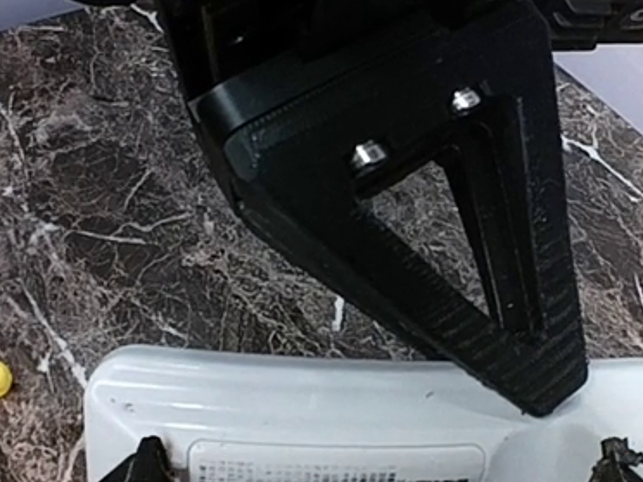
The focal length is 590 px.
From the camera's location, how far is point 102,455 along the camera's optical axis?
104 millimetres

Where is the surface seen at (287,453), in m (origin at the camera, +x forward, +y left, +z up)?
(0.103, 0.006, -0.039)

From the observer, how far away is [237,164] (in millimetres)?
95

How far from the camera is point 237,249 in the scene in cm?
34.8

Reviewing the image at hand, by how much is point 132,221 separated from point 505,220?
274mm

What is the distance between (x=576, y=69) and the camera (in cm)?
57.0

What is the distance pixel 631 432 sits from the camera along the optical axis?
0.372 ft

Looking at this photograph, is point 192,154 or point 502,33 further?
point 192,154

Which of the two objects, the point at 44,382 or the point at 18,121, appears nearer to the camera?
the point at 44,382

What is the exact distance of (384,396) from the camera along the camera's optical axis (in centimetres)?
11.0

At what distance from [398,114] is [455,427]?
6.0 cm

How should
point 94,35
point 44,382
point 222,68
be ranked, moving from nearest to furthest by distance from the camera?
point 222,68 → point 44,382 → point 94,35

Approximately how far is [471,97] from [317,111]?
0.094ft

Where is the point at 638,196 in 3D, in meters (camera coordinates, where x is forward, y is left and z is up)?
(0.447, -0.266, 0.035)

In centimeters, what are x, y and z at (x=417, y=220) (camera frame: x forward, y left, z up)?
(38.7, -6.3, 1.4)

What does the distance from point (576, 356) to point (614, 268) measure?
12.72 inches

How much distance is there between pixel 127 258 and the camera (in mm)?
329

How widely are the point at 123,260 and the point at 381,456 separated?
0.256 metres

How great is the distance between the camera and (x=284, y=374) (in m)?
0.110

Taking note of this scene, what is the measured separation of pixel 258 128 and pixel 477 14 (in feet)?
0.147

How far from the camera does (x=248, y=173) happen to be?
0.309ft

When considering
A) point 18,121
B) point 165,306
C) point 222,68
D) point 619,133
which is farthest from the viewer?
point 619,133

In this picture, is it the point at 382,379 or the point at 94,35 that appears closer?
the point at 382,379
